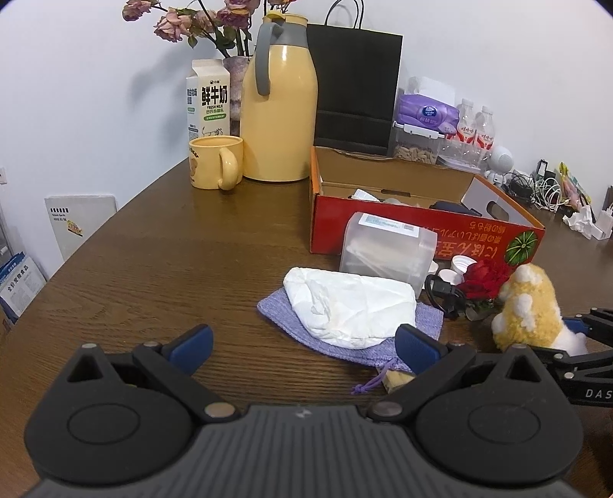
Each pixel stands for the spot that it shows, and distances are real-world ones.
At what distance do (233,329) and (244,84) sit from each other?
41.2 cm

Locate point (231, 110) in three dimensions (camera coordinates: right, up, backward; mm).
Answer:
(-154, 309, -535)

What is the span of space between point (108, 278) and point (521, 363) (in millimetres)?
337

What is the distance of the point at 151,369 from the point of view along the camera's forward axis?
0.073 meters

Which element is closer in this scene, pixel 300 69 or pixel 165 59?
pixel 300 69

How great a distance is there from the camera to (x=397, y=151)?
0.583 m

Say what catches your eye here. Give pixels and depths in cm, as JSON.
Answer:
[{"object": "yellow mug", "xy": [215, 163], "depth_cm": 42.7}, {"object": "bench", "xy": [153, 268], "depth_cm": 27.5}, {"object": "black paper bag", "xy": [354, 88], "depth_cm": 52.4}, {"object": "purple pouch", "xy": [284, 310], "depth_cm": 22.3}, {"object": "white crumpled bag", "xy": [351, 307], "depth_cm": 22.5}, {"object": "yellow thermos", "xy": [280, 115], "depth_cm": 43.3}]

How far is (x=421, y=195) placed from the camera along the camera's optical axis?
508mm

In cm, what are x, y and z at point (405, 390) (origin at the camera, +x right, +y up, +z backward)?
(2.7, -3.6, -6.7)

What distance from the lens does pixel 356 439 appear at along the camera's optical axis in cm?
4.9

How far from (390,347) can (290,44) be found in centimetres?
46.7

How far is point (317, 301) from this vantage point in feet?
0.743

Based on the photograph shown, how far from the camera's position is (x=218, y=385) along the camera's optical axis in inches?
6.99

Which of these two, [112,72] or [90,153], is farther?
[90,153]

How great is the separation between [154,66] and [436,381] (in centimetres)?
87.5

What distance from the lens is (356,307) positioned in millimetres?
225

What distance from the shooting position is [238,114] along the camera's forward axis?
539 mm

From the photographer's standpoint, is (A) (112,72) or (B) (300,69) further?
(A) (112,72)
